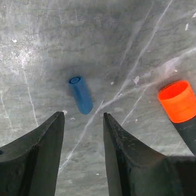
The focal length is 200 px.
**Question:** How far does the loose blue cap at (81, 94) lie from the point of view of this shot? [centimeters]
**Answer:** 15.6 cm.

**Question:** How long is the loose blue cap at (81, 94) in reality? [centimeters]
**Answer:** 3.3 cm.

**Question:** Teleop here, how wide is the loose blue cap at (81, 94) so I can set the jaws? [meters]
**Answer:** 0.013 m.

